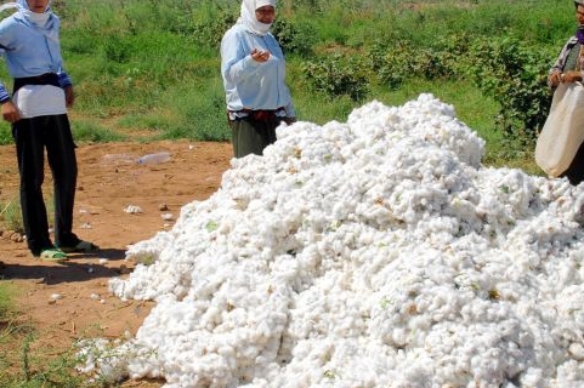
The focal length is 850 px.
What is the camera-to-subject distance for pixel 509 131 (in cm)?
707

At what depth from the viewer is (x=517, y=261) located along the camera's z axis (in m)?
3.40

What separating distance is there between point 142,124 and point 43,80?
4466 millimetres

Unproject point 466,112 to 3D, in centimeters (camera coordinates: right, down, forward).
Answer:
(177, -83, 856)

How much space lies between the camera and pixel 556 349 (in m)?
3.09

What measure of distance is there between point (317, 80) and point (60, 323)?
247 inches

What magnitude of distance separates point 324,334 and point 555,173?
252 cm

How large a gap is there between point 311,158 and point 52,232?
2178mm

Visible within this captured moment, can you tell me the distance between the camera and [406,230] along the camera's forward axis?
11.3ft

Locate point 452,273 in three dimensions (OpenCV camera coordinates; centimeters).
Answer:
(60, 30, 320)

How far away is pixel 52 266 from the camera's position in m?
4.66

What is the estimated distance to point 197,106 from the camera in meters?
9.00

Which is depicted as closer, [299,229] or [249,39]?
[299,229]

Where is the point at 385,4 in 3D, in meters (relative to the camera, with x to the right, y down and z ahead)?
(2.27, -4.62, 20.46)

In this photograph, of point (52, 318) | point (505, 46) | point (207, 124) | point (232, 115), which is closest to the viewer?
point (52, 318)

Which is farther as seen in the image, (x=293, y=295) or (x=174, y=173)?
(x=174, y=173)

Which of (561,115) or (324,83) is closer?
(561,115)

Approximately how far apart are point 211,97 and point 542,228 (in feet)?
20.0

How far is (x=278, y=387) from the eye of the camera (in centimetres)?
305

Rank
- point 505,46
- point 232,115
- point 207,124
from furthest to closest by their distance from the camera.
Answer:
point 207,124 → point 505,46 → point 232,115

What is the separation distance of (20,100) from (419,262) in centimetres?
242

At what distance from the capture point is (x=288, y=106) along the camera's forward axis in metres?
4.71

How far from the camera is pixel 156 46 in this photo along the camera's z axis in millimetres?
12364
